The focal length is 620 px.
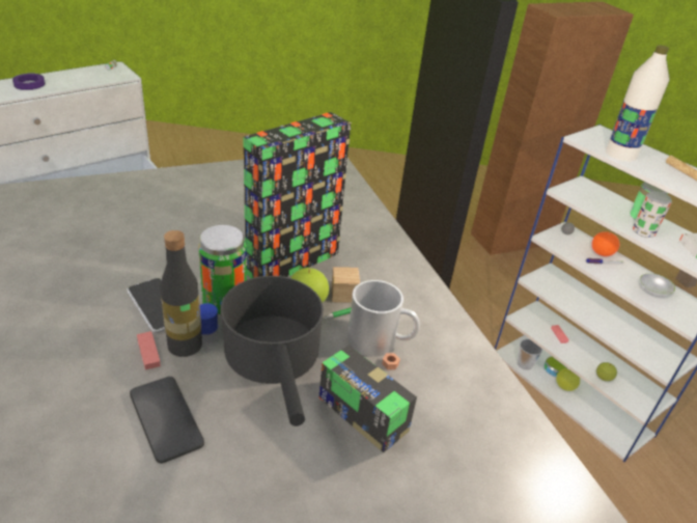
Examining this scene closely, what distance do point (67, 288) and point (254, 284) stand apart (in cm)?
37.4

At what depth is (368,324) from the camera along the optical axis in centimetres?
104.4

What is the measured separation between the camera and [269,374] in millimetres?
999

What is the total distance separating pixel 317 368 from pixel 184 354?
0.229 meters

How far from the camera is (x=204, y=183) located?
1.508m

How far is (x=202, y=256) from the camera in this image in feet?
3.493

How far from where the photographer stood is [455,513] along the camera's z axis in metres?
0.861

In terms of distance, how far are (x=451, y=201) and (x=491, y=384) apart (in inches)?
49.53

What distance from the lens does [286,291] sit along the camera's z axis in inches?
43.46

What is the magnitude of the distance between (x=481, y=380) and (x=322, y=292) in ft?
1.051

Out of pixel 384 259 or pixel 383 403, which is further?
pixel 384 259

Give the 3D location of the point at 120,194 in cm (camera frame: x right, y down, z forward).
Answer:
(-53.6, -15.8, 143.4)

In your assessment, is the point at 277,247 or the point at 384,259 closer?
the point at 277,247

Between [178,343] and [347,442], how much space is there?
1.070ft

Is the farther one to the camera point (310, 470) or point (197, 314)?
point (197, 314)

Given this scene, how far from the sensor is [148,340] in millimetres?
1049

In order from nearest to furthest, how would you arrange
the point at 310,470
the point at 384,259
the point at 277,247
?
1. the point at 310,470
2. the point at 277,247
3. the point at 384,259

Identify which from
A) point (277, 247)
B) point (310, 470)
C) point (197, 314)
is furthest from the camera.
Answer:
point (277, 247)

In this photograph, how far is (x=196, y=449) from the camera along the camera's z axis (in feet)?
2.944

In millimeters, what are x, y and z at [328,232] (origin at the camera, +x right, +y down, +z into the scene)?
(-42, -58, 1258)

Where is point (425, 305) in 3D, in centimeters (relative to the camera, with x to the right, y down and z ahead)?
(15.0, 8.6, 121.0)

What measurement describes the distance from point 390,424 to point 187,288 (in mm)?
375

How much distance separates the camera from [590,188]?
2.048 metres
